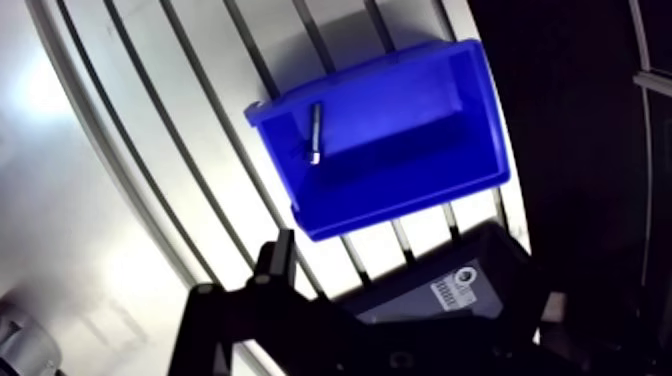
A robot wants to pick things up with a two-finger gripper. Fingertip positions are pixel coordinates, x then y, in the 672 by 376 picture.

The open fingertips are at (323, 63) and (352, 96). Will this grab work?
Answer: Yes

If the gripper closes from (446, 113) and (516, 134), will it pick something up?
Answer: Yes

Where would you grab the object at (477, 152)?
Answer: [[368, 52], [376, 82]]

